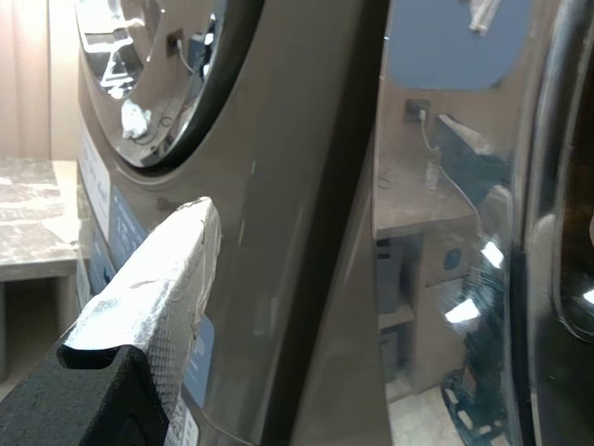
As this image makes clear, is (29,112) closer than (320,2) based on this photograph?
No

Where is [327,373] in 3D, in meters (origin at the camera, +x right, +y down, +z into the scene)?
(0.016, 0.079, 0.270)

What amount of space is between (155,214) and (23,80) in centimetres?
110.8

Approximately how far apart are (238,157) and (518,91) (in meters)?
0.228

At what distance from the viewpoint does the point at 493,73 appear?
0.167 meters

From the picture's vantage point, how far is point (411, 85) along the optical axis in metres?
0.197

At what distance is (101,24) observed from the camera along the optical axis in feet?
2.101

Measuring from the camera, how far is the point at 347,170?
327 millimetres

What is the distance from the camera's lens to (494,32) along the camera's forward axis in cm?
16.6

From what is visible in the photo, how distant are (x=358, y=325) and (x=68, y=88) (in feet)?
4.481

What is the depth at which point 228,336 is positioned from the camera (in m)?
0.400

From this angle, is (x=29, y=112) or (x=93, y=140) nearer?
(x=93, y=140)

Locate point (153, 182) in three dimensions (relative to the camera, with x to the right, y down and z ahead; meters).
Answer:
(-0.127, -0.036, 0.487)

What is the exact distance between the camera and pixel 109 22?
24.83 inches

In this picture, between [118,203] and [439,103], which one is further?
[118,203]

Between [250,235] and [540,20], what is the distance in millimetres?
247

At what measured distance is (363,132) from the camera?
31.7 centimetres
